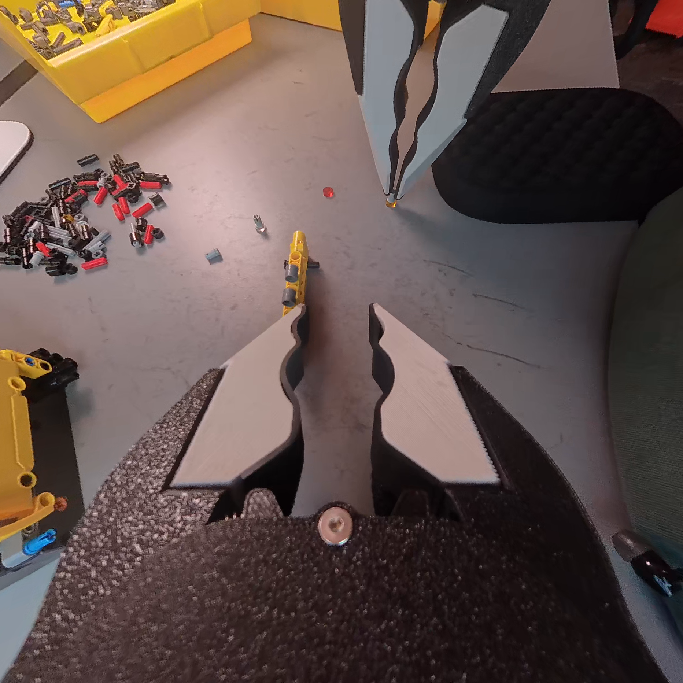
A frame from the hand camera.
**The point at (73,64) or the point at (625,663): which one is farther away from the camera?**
The point at (73,64)

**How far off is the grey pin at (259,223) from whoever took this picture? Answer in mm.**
216 mm

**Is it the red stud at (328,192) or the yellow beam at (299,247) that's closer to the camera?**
The yellow beam

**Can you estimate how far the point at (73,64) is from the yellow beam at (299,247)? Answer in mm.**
245 mm

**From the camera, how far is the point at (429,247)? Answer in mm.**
208 mm

